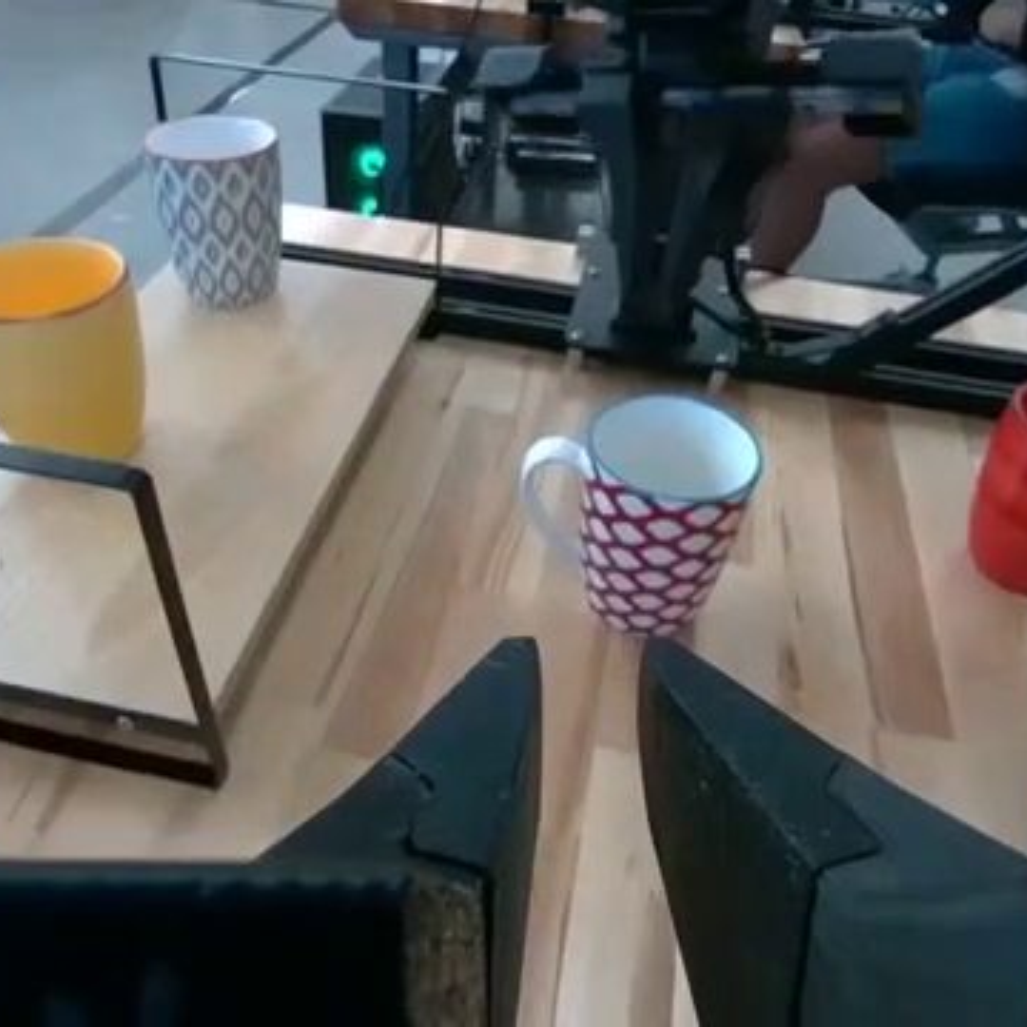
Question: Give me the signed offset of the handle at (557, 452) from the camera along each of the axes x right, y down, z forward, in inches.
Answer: 0.8, -1.3, 17.9

